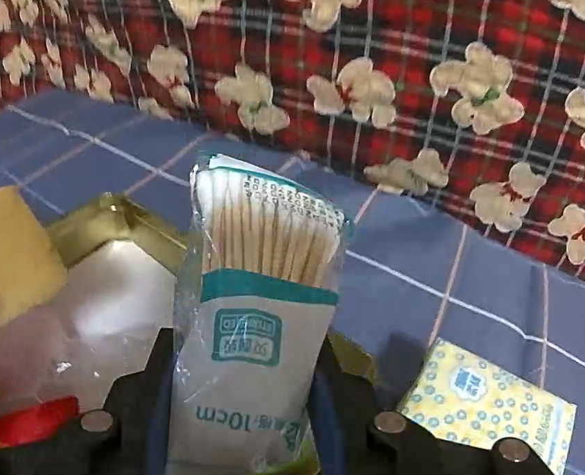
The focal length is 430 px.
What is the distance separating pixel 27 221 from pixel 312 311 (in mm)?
93

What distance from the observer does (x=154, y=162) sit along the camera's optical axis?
14.81 inches

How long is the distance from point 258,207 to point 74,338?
6.08 inches

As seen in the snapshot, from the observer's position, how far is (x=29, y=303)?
0.12m

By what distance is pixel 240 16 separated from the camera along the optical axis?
0.32 metres

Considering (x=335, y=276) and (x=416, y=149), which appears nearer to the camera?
(x=335, y=276)

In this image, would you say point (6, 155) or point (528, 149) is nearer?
point (528, 149)

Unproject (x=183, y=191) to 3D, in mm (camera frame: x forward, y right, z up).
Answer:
(348, -91, 39)

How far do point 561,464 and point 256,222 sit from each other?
17.6 cm

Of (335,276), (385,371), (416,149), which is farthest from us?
(416,149)

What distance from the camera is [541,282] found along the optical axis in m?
0.32

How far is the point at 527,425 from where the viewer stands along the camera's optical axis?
0.524 ft

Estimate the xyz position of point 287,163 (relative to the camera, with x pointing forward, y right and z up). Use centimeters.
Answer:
(39.5, -0.4, 7.0)

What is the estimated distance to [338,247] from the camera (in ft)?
0.46

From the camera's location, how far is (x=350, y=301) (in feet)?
0.92

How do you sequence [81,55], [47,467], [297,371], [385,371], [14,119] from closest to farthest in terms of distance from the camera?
[47,467] < [297,371] < [385,371] < [14,119] < [81,55]

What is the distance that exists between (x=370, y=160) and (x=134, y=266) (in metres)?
0.22

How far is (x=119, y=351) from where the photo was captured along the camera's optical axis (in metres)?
0.21

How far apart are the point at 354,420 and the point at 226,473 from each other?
37 mm

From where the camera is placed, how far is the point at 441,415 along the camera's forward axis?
0.540ft

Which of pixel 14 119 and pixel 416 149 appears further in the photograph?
pixel 14 119

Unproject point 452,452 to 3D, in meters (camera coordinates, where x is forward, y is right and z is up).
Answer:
(0.075, 0.034, -0.044)

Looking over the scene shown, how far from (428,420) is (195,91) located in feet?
1.19
